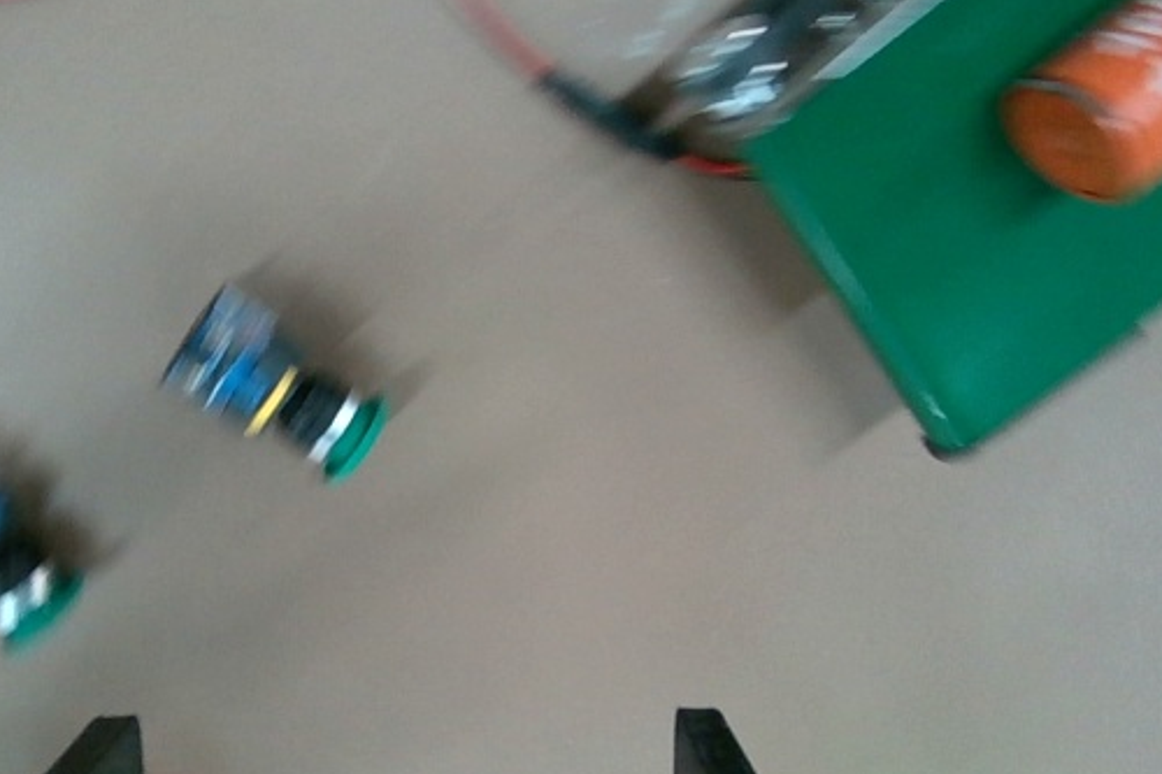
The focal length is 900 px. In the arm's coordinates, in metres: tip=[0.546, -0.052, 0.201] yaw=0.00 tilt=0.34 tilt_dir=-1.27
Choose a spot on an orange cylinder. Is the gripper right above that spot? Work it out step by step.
Orange cylinder: pixel (1107, 119)
Spot straight below the gripper: (386, 334)
Error right in the picture: about 0.213 m
Error up in the picture: about 0.087 m
Picture right, in the arm's axes = (cos(yaw), sin(yaw)) = (cos(0.00), sin(0.00)) = (1.000, 0.000)
Picture up, in the arm's axes = (-sin(yaw), cos(yaw)) = (0.000, 1.000)
Move = error right * picture right + error up * picture up = 0.213 * (1.000, 0.000) + 0.087 * (0.000, 1.000) = (0.213, 0.087) m
Goal = tip + move = (0.546, -0.052) + (0.213, 0.087) = (0.759, 0.035) m
Distance to move = sqrt(0.213^2 + 0.087^2) = 0.230 m
Lined up (within 0.02 m)? 0.230 >= 0.02, so no
